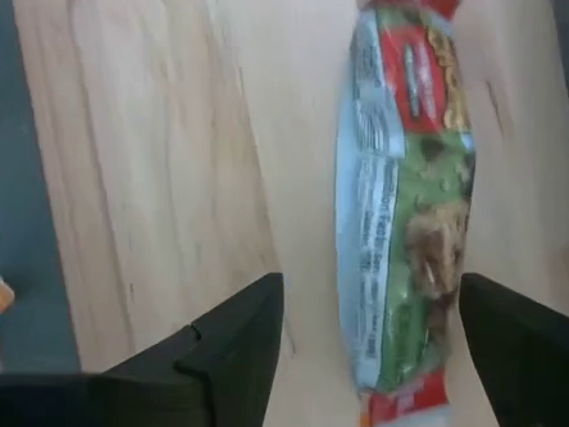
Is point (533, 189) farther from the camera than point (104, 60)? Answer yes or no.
No
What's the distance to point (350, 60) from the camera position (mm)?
142
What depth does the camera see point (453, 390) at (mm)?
131
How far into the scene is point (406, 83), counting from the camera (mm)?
119
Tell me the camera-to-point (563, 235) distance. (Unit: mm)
130
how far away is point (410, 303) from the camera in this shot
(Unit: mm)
114
